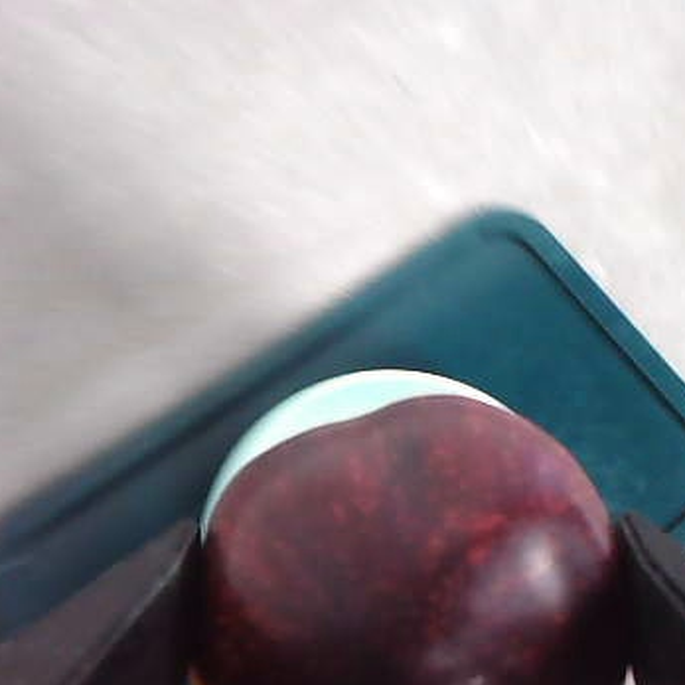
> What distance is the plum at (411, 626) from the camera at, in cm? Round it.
Roughly 10 cm
